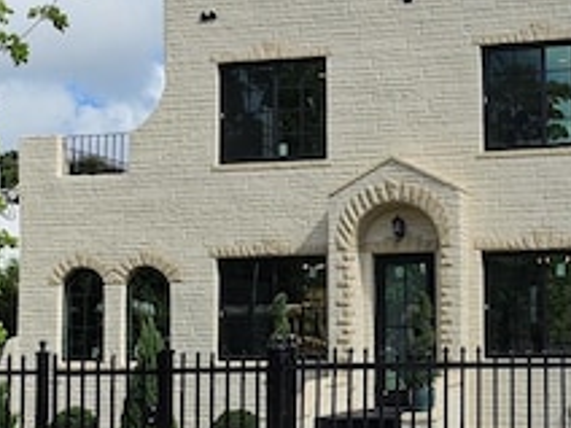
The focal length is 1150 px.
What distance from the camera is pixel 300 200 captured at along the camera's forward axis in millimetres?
17993

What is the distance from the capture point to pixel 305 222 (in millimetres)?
17904

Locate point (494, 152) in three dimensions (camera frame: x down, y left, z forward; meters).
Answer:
(-0.94, -3.11, 17.08)

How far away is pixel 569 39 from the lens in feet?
55.1

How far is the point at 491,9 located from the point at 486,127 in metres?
1.79

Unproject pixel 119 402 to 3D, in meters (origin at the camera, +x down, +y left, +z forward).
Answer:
(2.93, 2.52, 18.52)

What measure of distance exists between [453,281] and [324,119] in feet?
11.3

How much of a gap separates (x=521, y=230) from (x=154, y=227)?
5895 mm

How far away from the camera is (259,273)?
18298 millimetres

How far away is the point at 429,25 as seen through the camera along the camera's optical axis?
1761cm

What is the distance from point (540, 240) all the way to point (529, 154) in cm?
130

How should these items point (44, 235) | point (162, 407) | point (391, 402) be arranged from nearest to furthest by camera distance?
1. point (162, 407)
2. point (391, 402)
3. point (44, 235)

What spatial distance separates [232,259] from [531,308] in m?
4.80

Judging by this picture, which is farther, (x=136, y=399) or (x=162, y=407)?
(x=136, y=399)

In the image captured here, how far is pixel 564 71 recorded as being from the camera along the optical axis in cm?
1692

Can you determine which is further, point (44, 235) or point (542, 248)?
point (44, 235)

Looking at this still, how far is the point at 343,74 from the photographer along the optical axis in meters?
18.1

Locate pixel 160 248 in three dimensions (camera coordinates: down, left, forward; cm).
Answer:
(56, 193, 1882)

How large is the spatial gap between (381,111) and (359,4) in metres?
1.75

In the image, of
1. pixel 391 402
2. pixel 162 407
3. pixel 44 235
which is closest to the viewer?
pixel 162 407

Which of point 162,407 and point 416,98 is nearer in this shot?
point 162,407

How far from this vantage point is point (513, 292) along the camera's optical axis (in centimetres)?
1688

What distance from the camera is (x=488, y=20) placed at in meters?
17.3
